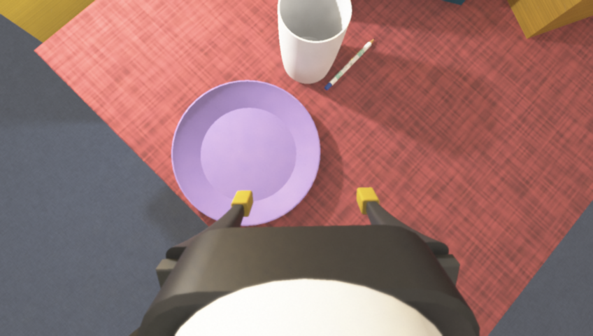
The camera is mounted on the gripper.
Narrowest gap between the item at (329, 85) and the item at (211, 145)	5.7 centimeters
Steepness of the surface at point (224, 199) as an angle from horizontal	33 deg
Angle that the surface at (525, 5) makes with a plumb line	0 deg
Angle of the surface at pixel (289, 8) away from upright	1 deg
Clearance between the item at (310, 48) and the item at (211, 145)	3.0 centimeters
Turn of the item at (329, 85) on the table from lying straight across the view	47 deg
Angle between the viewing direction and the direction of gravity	8 deg
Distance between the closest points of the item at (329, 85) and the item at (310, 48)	1.2 centimeters
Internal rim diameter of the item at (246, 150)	20.6 centimeters
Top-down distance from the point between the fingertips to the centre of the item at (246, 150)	9.9 centimeters
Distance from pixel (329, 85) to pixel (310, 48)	11.0 centimeters
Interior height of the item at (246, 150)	2.5 centimeters
